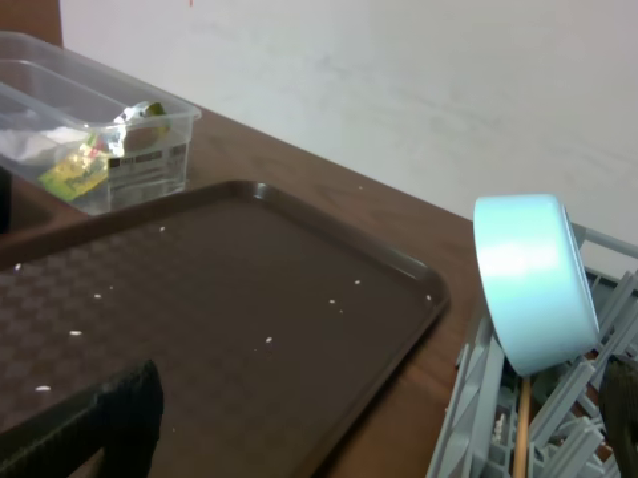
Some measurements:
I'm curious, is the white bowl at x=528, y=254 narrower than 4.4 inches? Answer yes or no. Yes.
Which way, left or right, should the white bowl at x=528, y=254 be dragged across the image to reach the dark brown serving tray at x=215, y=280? Left.
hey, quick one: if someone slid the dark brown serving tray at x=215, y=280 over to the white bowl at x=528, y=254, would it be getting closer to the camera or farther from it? Closer.
